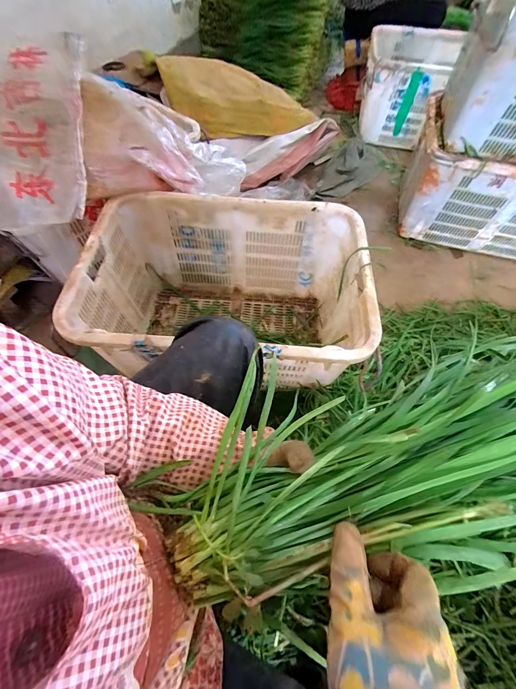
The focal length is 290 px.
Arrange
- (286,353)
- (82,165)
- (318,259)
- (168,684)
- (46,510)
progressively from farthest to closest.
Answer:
(318,259), (82,165), (286,353), (168,684), (46,510)

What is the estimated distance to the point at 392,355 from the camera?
2.739 ft

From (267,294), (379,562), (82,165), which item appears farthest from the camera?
(267,294)

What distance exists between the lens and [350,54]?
1.598 meters

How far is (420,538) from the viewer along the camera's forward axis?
252 millimetres

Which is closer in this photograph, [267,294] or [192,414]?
[192,414]

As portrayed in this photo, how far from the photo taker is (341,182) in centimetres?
132.8

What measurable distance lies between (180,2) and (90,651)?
2.407 metres

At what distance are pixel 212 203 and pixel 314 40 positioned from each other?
150.6 centimetres

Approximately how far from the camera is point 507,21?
65.1 cm

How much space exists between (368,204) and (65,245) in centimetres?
115.9

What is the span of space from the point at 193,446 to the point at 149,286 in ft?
2.398

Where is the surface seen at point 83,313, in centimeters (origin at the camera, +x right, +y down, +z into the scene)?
(-38.5, -6.8, 64.6)

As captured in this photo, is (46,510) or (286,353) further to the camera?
(286,353)

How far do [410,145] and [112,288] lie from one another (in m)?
1.556

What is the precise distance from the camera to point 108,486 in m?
0.254

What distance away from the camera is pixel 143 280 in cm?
91.9

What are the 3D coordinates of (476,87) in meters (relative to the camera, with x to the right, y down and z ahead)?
(0.576, -0.678, 0.776)

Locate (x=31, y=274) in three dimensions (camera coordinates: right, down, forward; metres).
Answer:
(-0.705, -0.217, 0.913)

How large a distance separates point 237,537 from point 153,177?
2.625 feet

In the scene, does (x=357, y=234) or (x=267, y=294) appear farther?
(x=267, y=294)

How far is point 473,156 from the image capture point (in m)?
0.881

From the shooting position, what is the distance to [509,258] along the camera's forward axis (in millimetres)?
1130
